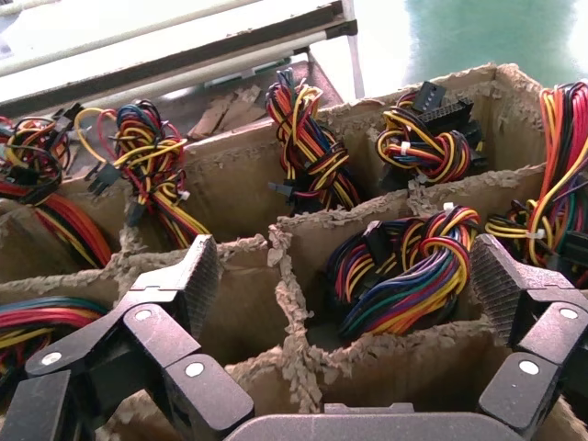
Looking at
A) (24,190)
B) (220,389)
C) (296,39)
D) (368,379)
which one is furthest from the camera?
(296,39)

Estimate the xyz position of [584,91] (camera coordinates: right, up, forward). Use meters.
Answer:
(0.154, 0.069, 0.203)

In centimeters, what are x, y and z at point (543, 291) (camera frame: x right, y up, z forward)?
(7.0, -2.0, 10.8)

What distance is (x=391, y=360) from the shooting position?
0.580ft

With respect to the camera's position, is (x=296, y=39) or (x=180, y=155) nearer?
(x=180, y=155)

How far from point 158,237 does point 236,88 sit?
4.465 feet

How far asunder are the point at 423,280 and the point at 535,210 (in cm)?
9.1

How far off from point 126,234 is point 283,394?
14.9 cm

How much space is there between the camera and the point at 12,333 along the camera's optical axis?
0.22 m

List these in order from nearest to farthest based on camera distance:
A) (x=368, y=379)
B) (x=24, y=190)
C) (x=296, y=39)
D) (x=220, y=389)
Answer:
1. (x=220, y=389)
2. (x=368, y=379)
3. (x=24, y=190)
4. (x=296, y=39)

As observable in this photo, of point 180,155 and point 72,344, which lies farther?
point 180,155

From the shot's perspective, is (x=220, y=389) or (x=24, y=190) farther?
(x=24, y=190)

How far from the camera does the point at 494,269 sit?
0.422 ft

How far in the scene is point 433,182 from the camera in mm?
244

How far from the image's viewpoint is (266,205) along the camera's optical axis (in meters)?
0.32

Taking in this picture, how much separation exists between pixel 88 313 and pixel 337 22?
82.8 centimetres

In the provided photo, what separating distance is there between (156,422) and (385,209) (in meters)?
0.16

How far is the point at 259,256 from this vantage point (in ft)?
0.81

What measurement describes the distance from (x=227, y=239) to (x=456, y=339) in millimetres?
208

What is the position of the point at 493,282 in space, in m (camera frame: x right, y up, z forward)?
(0.067, -0.021, 0.129)

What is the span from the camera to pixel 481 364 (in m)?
0.18

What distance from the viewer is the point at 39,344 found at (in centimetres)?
23.9

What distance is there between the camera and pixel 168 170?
275mm
